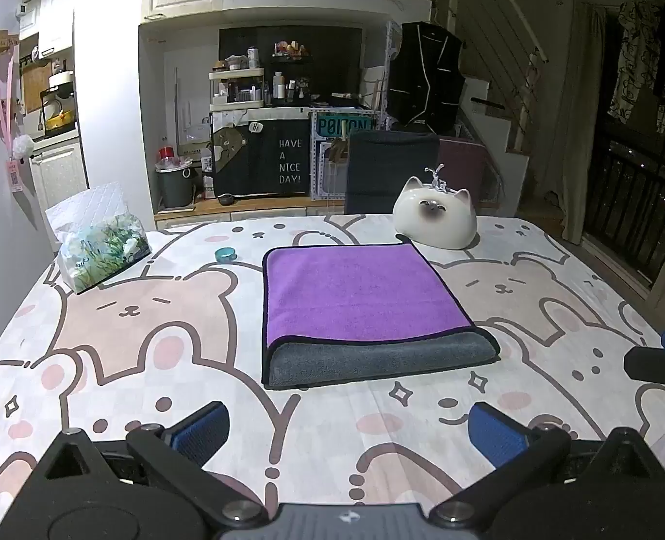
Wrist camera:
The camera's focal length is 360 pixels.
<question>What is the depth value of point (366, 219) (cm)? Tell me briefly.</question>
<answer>Looks like 81 cm.</answer>
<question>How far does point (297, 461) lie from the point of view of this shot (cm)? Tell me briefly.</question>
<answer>It's about 31 cm away.</answer>
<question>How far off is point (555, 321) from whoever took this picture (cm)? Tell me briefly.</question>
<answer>52 cm from the camera.</answer>
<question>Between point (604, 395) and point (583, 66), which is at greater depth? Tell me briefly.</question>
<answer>Point (583, 66) is deeper.</answer>
